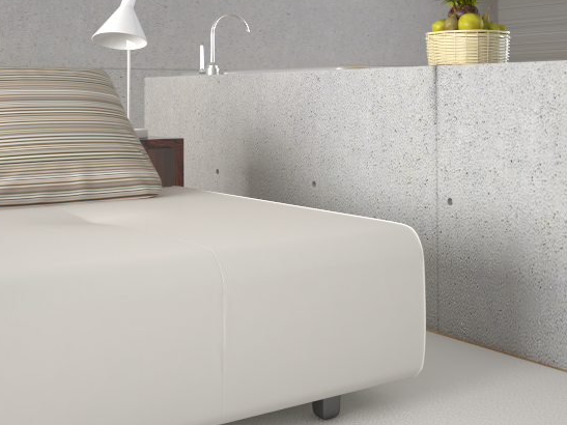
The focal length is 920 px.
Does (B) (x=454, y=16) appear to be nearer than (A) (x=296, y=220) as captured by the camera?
No

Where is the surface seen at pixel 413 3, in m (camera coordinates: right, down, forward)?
(1.13, -1.81, 7.82)

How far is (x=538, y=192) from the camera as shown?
3.10m

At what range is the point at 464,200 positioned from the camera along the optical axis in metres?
3.38

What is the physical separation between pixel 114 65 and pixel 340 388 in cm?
427

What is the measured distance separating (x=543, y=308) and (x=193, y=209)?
48.0 inches

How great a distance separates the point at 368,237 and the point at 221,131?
7.60ft

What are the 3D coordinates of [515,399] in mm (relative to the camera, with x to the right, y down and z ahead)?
(686, 546, 2800)

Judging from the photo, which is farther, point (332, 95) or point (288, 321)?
point (332, 95)

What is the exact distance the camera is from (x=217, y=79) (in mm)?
4789

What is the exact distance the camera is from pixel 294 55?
7.17 m

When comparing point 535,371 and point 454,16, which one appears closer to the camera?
point 535,371

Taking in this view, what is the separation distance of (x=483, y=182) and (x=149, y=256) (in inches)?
58.7

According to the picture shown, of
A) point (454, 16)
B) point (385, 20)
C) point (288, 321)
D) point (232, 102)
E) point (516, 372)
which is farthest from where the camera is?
point (385, 20)

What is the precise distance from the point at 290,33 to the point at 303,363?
5.00 m

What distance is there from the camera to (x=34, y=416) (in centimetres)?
206

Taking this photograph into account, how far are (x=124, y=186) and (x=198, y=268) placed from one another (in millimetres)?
1194

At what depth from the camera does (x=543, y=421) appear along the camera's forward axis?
8.59ft

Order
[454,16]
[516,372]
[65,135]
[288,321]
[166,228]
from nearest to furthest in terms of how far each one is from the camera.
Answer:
[288,321], [166,228], [516,372], [65,135], [454,16]

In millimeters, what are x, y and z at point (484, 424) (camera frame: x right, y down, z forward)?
(550, 572, 2603)

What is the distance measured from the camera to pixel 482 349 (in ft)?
10.9

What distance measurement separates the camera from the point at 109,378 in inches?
84.8

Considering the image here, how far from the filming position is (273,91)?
172 inches
